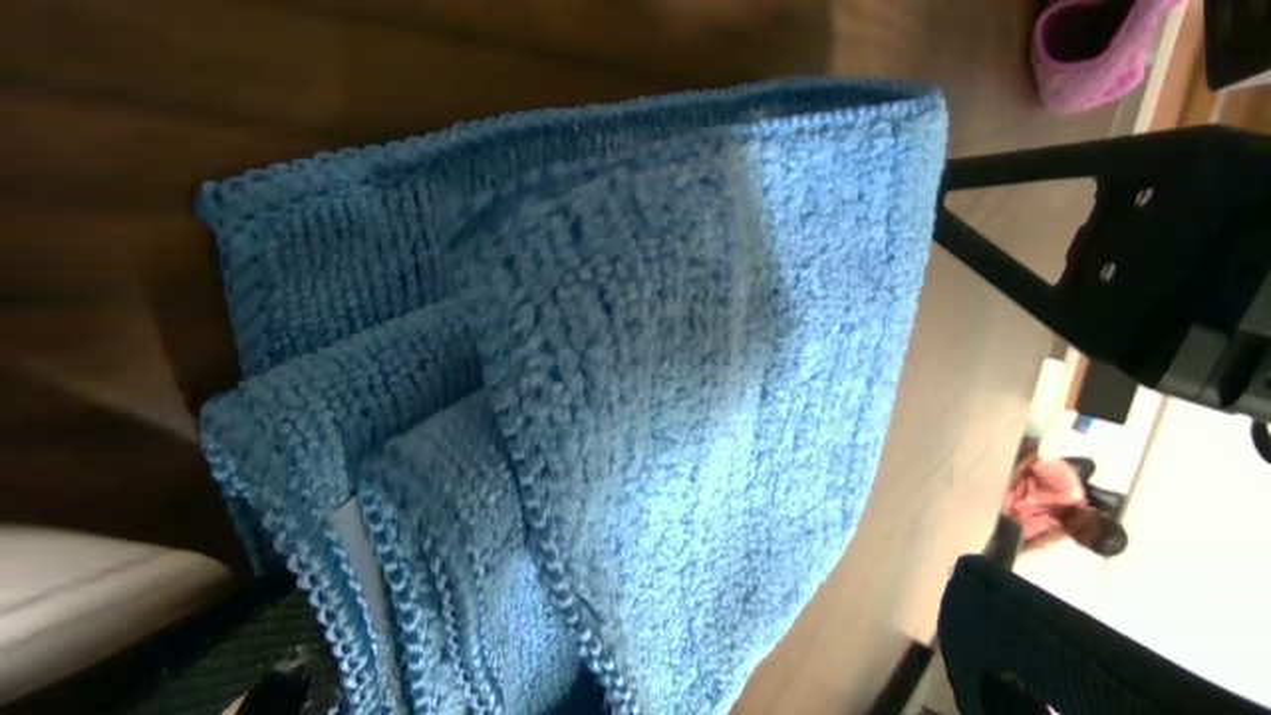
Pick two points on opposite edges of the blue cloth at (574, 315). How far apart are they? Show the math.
Actual size ≈ 9.2 cm
Opposite edges: (570, 110), (581, 666)
Apparent size = √((581 - 570)² + (666 - 110)²) = 556 px
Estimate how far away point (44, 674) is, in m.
0.07
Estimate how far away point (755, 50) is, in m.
0.15
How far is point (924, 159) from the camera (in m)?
0.13
